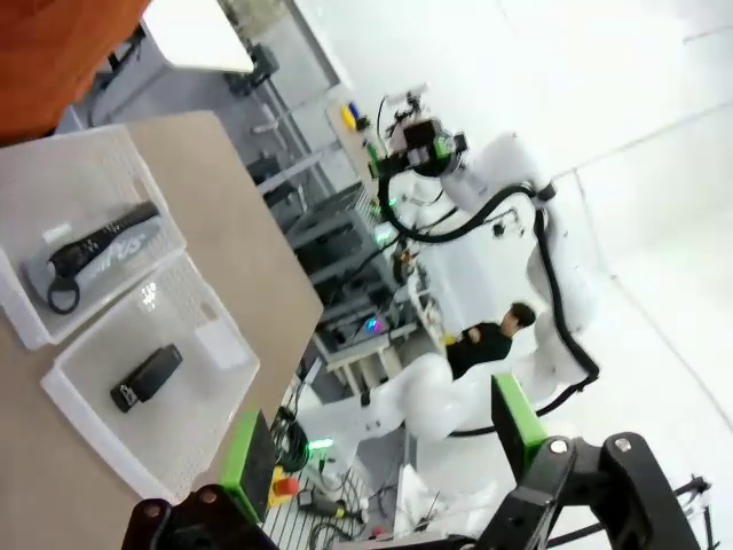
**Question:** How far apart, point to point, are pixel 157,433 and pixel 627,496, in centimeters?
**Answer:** 53.5 cm.

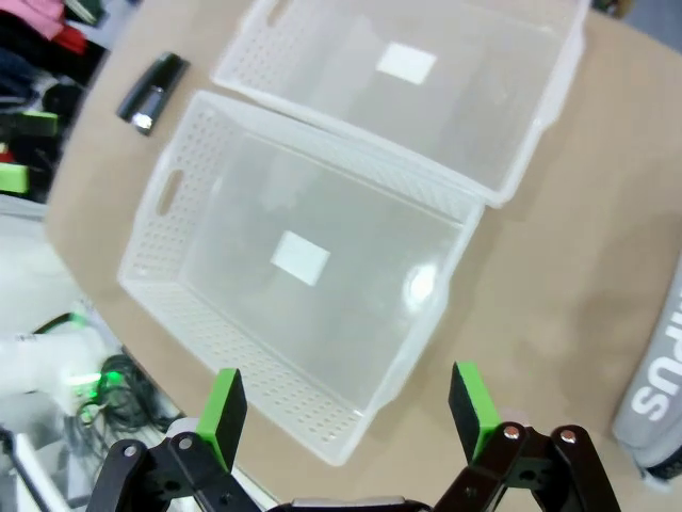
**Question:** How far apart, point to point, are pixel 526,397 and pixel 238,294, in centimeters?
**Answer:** 28.6 cm.

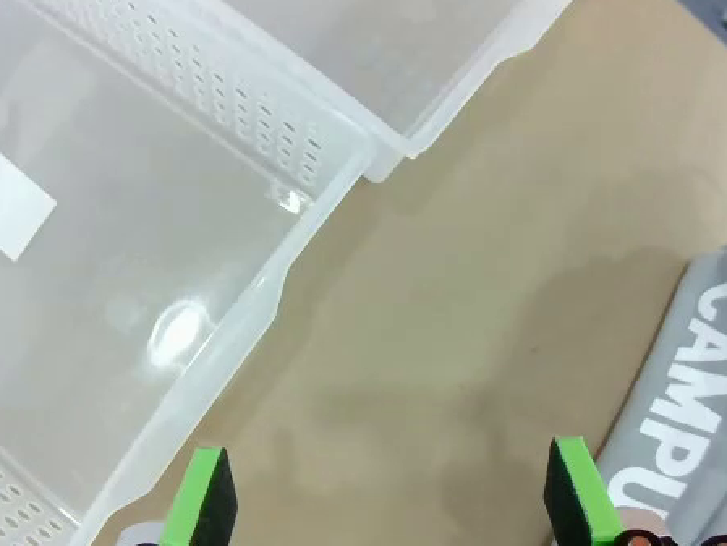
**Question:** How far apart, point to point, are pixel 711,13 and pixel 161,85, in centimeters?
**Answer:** 176.3 cm.

